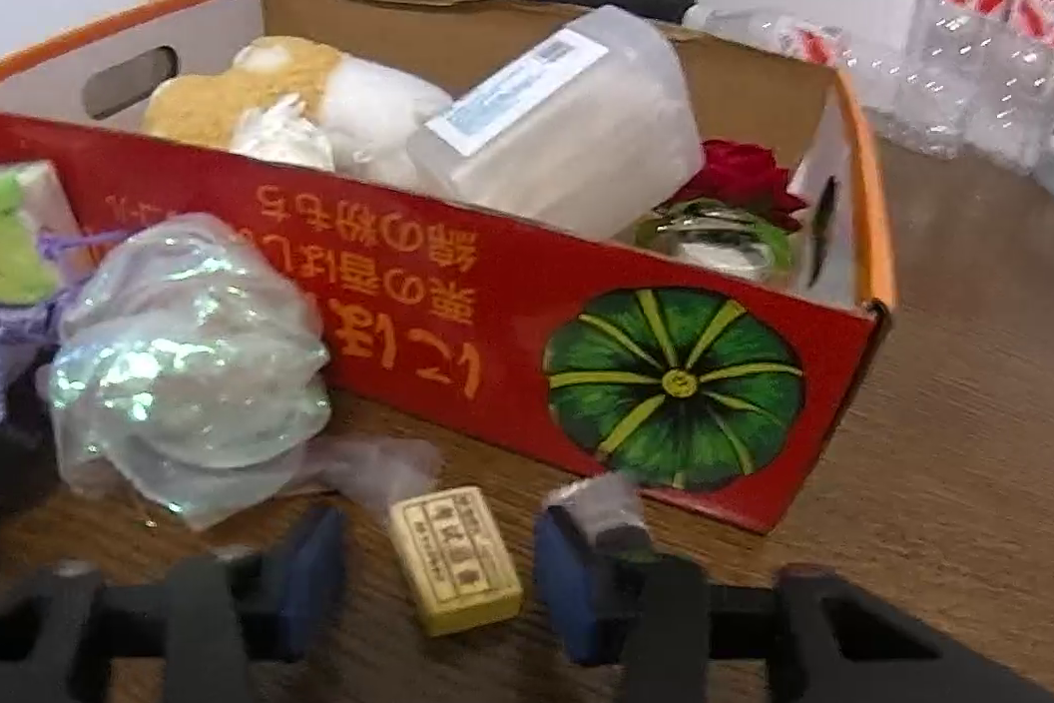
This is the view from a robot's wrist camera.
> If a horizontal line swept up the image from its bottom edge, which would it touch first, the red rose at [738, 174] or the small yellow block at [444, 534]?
The small yellow block
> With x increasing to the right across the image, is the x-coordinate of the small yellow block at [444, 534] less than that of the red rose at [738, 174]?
Yes
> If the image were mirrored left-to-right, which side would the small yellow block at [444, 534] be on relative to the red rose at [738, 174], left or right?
Right
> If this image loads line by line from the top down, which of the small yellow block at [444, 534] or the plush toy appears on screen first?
The plush toy
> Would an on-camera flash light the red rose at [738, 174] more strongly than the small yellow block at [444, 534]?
No
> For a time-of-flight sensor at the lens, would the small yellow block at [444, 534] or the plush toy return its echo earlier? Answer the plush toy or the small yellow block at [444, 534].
The small yellow block
